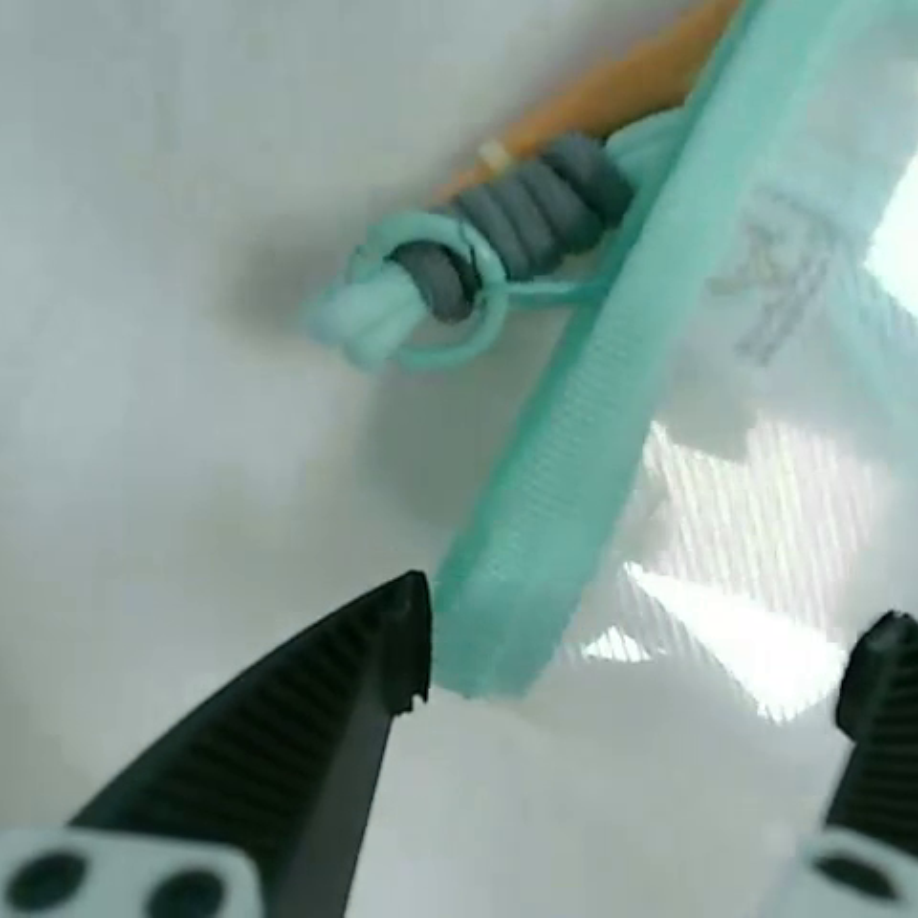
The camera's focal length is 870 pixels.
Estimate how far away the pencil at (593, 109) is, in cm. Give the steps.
Real size ~ 5.5 cm
Edges: (442, 200), (724, 31)
Size in pixels = sqrt((724 - 442)**2 + (200 - 31)**2) = 329 px
Depth = focal length * real size / size in pixels = 870 * 5.5 / 329 = 14.5 cm
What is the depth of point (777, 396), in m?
0.170
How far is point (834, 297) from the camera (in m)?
0.163
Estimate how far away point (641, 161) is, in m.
0.151
